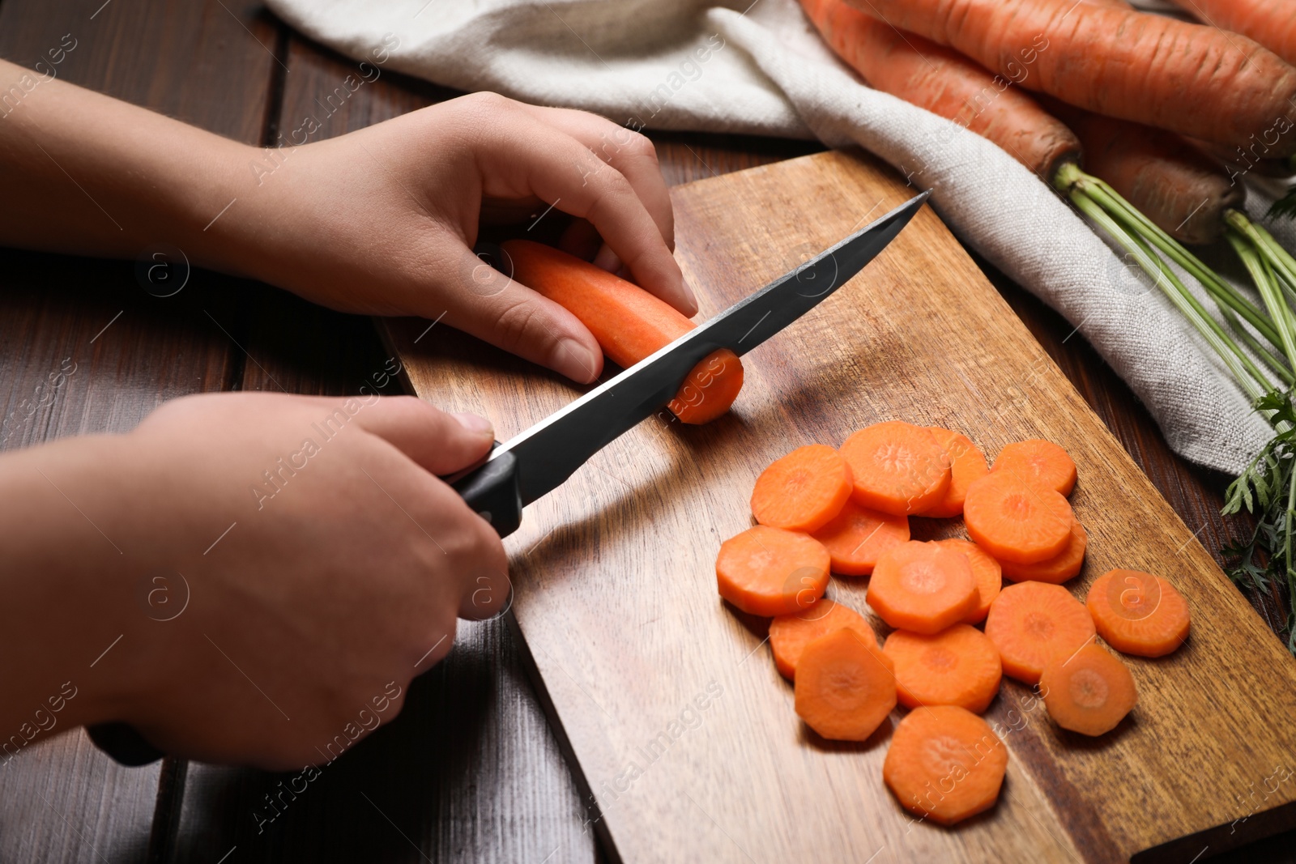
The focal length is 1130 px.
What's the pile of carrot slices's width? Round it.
Around 11 centimeters.
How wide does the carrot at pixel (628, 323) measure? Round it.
Around 2 centimeters.
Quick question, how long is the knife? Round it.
Around 27 centimeters.
